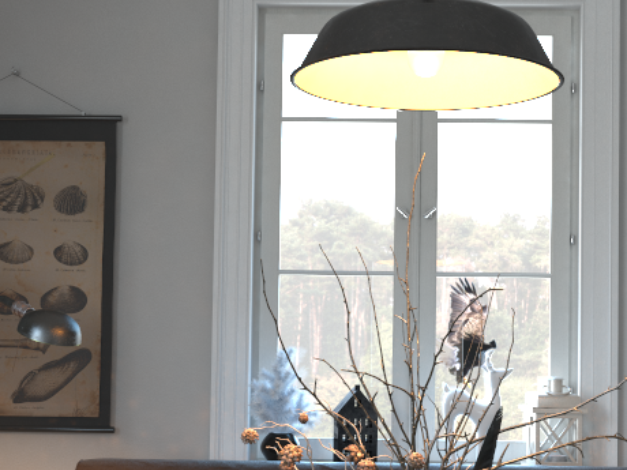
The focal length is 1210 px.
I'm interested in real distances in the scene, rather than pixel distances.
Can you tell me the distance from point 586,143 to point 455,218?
54 cm

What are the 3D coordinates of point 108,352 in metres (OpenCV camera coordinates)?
(-0.73, 0.42, 4.33)

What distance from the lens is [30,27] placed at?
4.51 metres

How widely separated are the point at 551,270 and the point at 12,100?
204 centimetres

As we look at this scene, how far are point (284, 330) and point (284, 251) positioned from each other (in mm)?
286

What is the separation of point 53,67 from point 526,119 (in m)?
1.73

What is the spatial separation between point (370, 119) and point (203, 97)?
606mm

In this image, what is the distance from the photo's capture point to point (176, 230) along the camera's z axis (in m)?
4.39

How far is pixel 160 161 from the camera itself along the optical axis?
4.42 meters

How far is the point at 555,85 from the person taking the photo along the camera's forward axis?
7.37 ft

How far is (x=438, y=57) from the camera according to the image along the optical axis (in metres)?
2.22

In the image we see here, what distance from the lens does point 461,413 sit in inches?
160

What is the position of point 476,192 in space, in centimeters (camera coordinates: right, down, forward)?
(59, -15, 436)

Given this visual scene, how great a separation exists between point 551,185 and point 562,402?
799 millimetres

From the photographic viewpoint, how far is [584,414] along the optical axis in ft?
13.7

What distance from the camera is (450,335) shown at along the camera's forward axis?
14.1 ft

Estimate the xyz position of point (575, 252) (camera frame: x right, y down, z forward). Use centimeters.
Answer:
(95, 6, 432)

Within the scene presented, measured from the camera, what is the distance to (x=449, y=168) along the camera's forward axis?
172 inches
